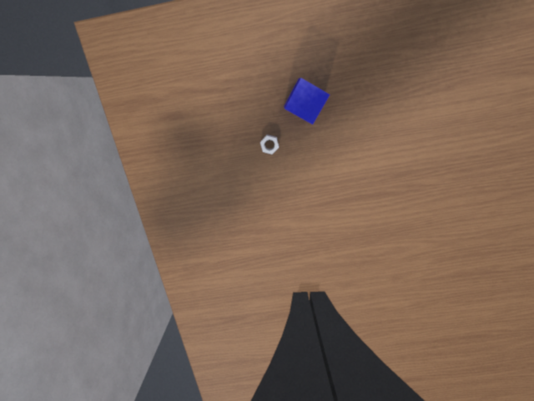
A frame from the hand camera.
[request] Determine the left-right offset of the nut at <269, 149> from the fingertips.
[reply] Left: 0.7 cm
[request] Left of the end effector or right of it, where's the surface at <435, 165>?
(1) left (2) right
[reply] (2) right
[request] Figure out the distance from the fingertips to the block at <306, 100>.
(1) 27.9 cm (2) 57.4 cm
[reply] (1) 27.9 cm
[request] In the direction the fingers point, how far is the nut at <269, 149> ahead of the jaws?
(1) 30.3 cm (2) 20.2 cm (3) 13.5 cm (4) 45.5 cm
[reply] (1) 30.3 cm
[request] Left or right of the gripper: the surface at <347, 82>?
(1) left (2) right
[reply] (2) right
